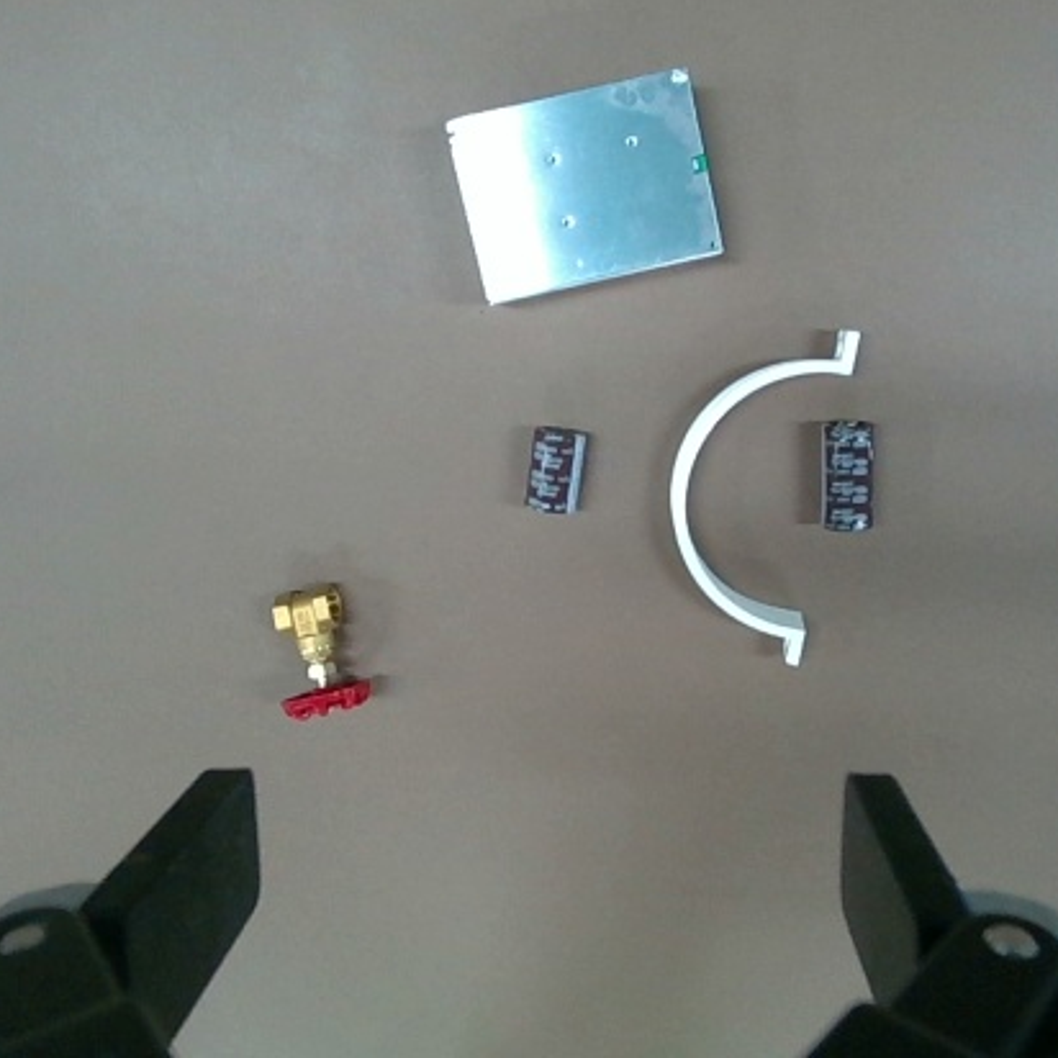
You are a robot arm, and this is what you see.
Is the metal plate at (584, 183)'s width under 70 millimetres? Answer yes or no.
No

